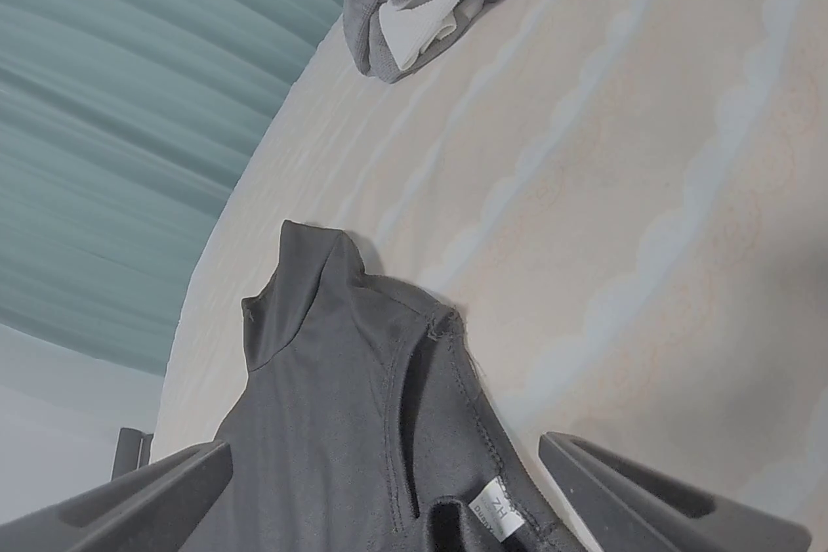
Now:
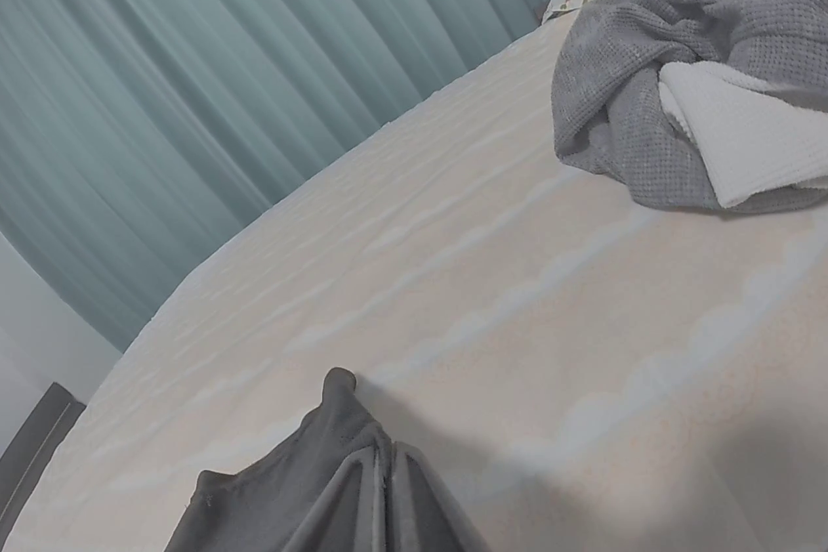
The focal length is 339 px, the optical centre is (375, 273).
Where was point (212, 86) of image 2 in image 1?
[141, 117]
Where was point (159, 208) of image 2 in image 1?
[143, 237]
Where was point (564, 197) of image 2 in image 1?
[366, 96]
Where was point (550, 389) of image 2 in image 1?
[353, 176]
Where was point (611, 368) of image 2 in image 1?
[369, 156]
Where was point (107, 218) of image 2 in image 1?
[103, 268]
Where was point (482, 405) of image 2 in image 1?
[336, 196]
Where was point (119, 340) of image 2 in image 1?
[159, 368]
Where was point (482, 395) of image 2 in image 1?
[335, 193]
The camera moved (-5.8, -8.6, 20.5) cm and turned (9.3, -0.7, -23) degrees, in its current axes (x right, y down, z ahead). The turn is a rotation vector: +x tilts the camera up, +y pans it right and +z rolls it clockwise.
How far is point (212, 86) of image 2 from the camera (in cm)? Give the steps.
In image 1: (141, 117)
Lens distortion: too large to triangulate
Depth by eye: about 117.0 cm
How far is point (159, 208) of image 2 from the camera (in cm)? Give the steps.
In image 1: (143, 237)
Lens distortion: too large to triangulate
Depth by eye: about 145.5 cm
